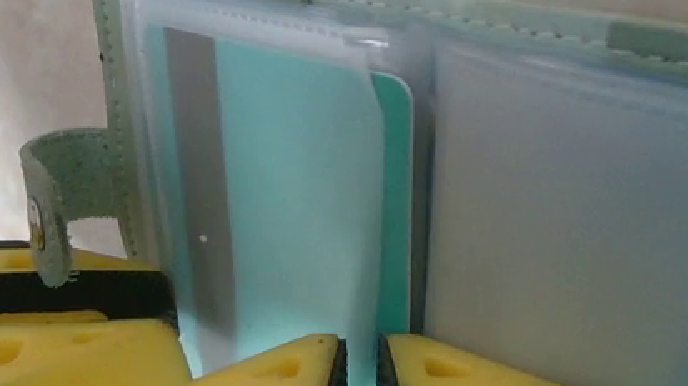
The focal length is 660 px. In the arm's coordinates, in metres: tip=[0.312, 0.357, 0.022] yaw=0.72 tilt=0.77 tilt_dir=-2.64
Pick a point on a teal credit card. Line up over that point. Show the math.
Teal credit card: at (400, 195)
Where the gripper would land: (382, 354)
Error right in the picture: about 0.002 m
Error up in the picture: about 0.025 m
Picture right, in the arm's axes = (cos(yaw), sin(yaw)) = (cos(0.72), sin(0.72)) = (0.752, 0.659)
Picture up, in the arm's axes = (-sin(yaw), cos(yaw)) = (-0.659, 0.752)
Move = error right * picture right + error up * picture up = 0.002 * (0.752, 0.659) + 0.025 * (-0.659, 0.752) = (-0.015, 0.020) m
Goal = tip + move = (0.312, 0.357) + (-0.015, 0.020) = (0.297, 0.377) m
Length of the move = sqrt((-0.015)^2 + 0.020^2) = 0.025 m
Lined up before the move (within 0.02 m)? 0.025 >= 0.02, so no
